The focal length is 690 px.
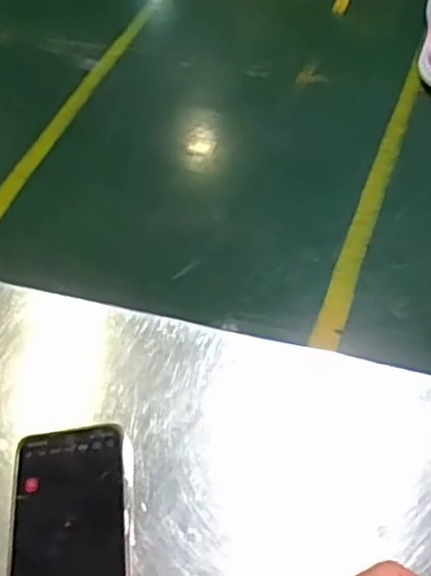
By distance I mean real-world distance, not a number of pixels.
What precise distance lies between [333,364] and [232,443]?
0.110m

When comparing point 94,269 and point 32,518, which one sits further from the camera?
point 94,269

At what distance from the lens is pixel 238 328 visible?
56.7 centimetres

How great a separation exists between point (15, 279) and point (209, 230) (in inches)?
6.85

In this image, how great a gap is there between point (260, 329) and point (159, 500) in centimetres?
17.3

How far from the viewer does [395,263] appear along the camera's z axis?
1.963ft

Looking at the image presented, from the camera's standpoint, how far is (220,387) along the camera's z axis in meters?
0.513

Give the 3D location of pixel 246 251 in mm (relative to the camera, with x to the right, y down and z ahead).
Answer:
(28, -31, 614)

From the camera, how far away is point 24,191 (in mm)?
686

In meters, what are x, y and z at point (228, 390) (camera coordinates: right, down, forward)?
(0.010, 0.077, 0.512)

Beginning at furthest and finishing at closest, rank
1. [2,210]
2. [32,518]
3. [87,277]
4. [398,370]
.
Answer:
[2,210]
[87,277]
[398,370]
[32,518]

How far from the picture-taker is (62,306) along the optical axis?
1.869ft

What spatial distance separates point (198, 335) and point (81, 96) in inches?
13.40

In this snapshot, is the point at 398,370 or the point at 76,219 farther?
the point at 76,219

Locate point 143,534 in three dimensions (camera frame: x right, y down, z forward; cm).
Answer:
(-4.7, 15.9, 43.5)

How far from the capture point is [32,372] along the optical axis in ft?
1.755

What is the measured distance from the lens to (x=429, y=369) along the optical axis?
1.767 feet

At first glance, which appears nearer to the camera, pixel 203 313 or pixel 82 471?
pixel 82 471

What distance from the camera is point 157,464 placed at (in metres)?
0.469

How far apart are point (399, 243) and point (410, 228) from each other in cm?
2.0

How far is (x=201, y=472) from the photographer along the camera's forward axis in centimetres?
47.0

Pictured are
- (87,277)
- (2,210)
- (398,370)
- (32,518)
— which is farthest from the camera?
(2,210)

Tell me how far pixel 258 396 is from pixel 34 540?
0.186 m
